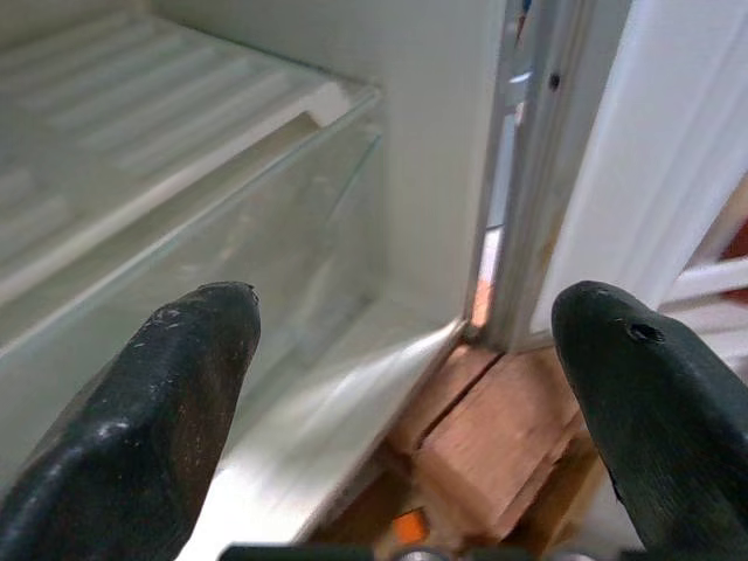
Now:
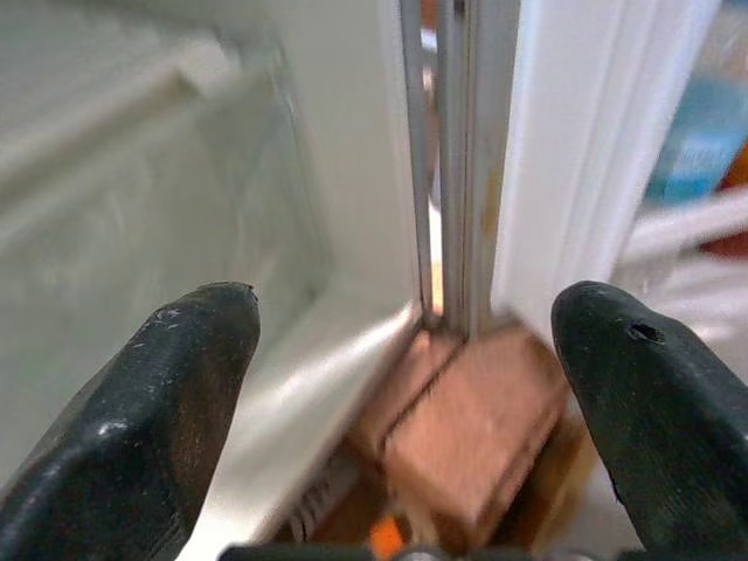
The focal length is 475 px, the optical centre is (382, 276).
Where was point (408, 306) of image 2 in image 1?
[455, 321]
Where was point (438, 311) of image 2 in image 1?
[478, 326]
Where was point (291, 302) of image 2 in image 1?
[347, 307]
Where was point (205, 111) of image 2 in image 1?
[317, 143]
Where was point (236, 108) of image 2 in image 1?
[339, 140]
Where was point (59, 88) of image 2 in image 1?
[208, 120]
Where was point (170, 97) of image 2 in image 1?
[296, 133]
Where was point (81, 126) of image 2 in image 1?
[231, 158]
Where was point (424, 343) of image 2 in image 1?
[464, 354]
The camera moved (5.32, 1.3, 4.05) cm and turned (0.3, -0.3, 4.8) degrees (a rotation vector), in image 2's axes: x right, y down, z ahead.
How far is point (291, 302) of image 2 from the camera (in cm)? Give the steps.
In image 1: (347, 307)
Lens distortion: small
Corrected for the turn = (347, 307) rotated by (-0.3, 0.3, -4.8) degrees = (352, 312)
Shift in x = 352 − 291 = 61 px
Pixels from centre = 352 − 382 = -30 px
Depth = (focal length × move right − pixels from centre × move ahead) ÷ shift = (475 × 5.32 − (-30) × 4.05) ÷ 61 = (2527 − (-121.5)) ÷ 61 = 2648.5 ÷ 61 = 43.4 cm
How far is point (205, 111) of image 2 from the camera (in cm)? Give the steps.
In image 1: (317, 143)
Lens distortion: small
Corrected for the turn = (317, 143) rotated by (-0.3, 0.3, -4.8) degrees = (309, 152)
Shift in x = 309 − 205 = 104 px
Pixels from centre = 309 − 382 = -73 px
Depth = (focal length × move right − pixels from centre × move ahead) ÷ shift = (475 × 5.32 − (-73) × 4.05) ÷ 104 = (2527 − (-295.65)) ÷ 104 = 2822.65 ÷ 104 = 27.1 cm
